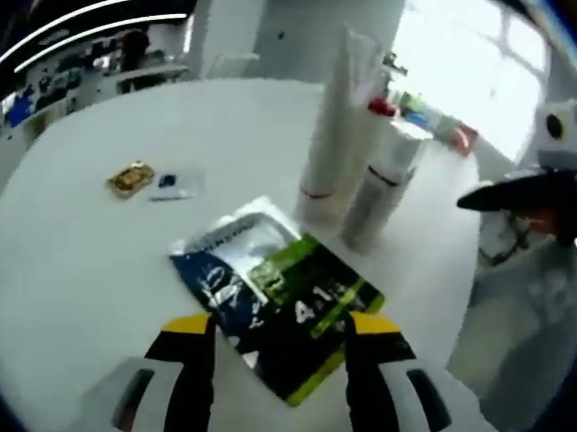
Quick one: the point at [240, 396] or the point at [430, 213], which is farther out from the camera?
The point at [430, 213]
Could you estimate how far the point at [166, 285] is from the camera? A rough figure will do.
Around 14 cm
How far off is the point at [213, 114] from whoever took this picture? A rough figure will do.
Around 43 cm
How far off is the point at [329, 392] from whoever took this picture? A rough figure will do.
Around 10 cm
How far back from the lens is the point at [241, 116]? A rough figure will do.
Around 44 cm
